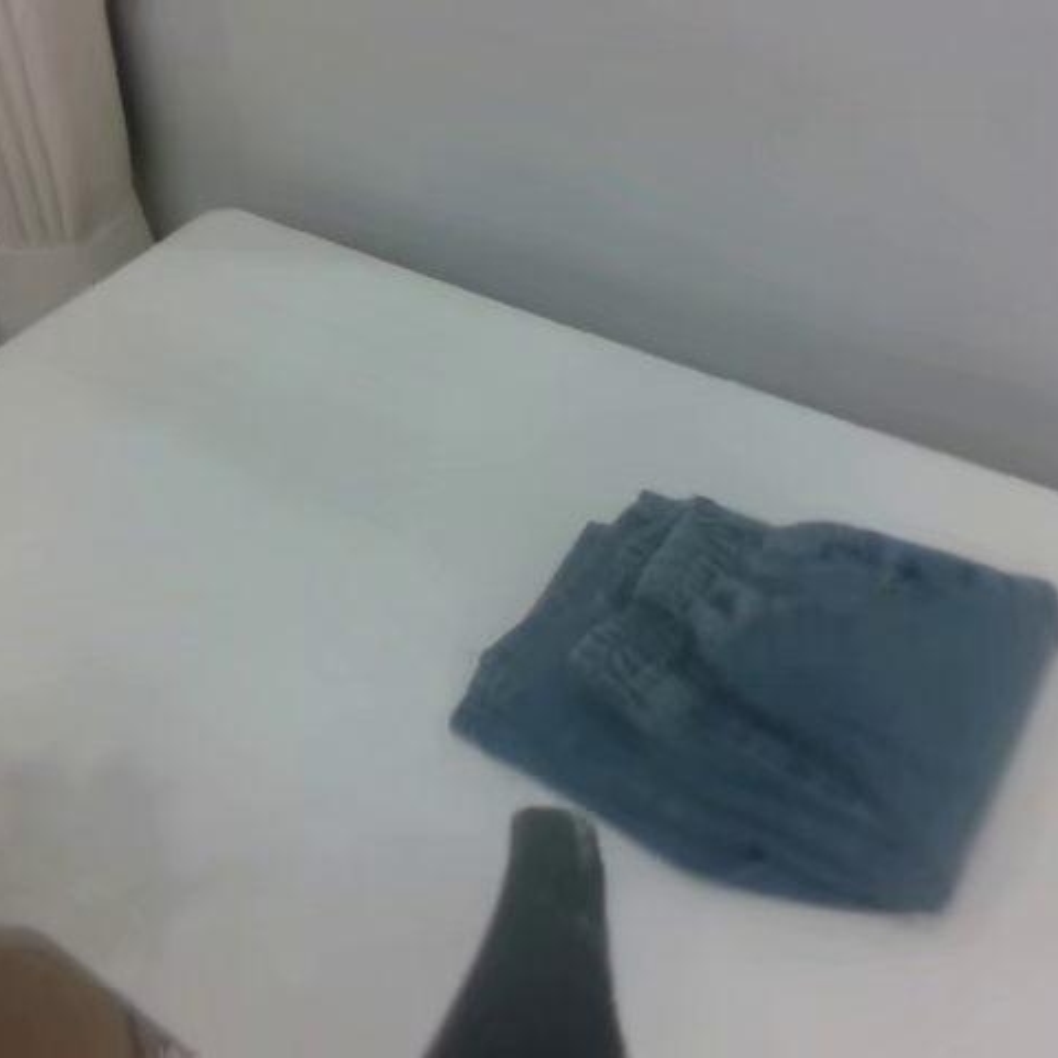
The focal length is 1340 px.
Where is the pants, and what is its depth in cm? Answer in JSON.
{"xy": [776, 697], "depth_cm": 67.8}
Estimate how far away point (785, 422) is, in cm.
91.5
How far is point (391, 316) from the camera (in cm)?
102.8
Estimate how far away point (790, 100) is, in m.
0.872
